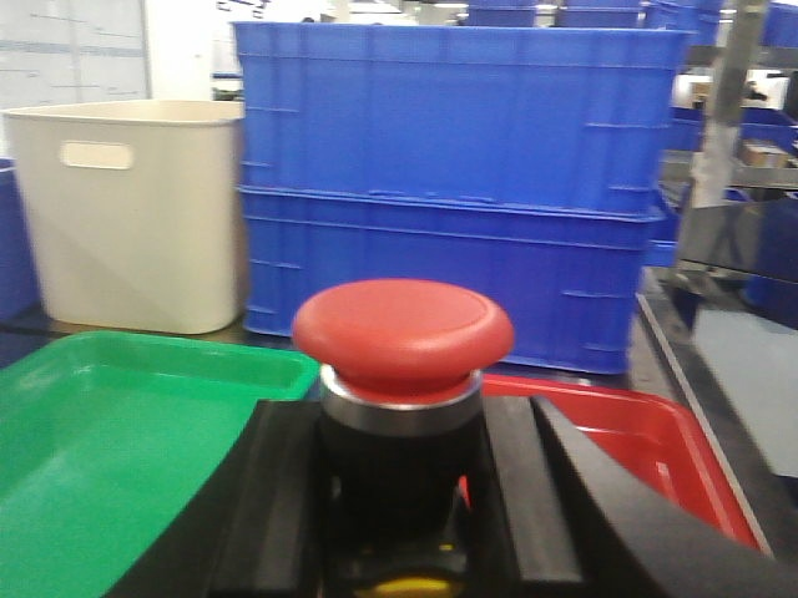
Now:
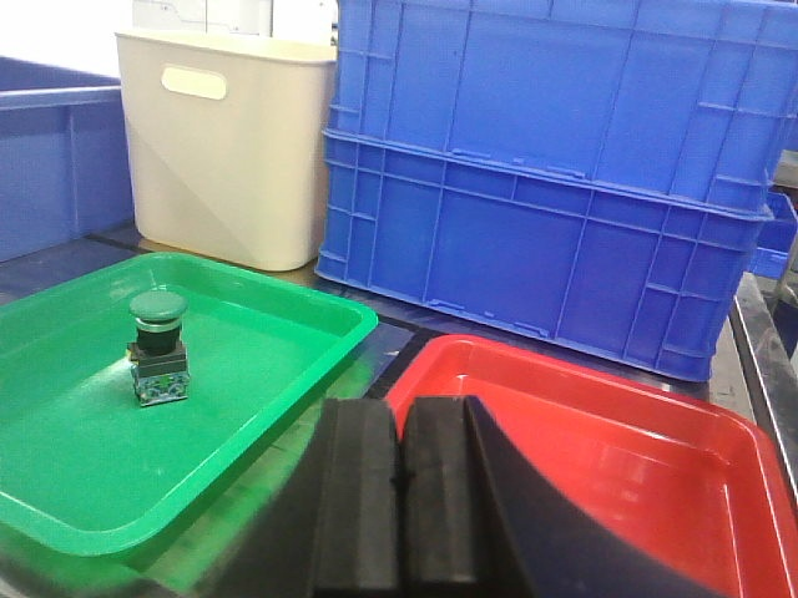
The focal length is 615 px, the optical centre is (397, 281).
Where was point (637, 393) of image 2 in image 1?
[573, 393]
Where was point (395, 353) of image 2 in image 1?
hidden
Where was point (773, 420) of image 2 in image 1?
[688, 396]
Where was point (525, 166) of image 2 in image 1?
[438, 198]
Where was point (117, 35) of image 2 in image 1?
[7, 116]
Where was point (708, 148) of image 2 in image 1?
[597, 163]
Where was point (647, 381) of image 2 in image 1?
[577, 381]
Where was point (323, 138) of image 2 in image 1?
[238, 195]
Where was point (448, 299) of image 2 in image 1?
hidden
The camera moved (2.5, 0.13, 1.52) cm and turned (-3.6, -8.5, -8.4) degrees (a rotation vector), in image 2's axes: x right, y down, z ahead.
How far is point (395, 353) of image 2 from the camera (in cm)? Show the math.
Same point in image 1: hidden, so can't triangulate
Depth ≈ 56.4 cm
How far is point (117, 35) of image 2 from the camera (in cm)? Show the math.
Same point in image 1: (7, 116)
Lens distortion: small
Without the rotation = (7, 116) rotated by (3.6, 8.5, 8.4) degrees = (147, 42)
Parallax in x = 147 - 117 = 30 px
Pixels from centre = 147 - 397 = -250 px
Depth = (focal length × move right - pixels from centre × move ahead) / parallax = (615 × 2.5 - (-250) × 1.52) / 30 = (1537.5 - (-380)) / 30 = 1917.5 / 30 = 63.9 cm
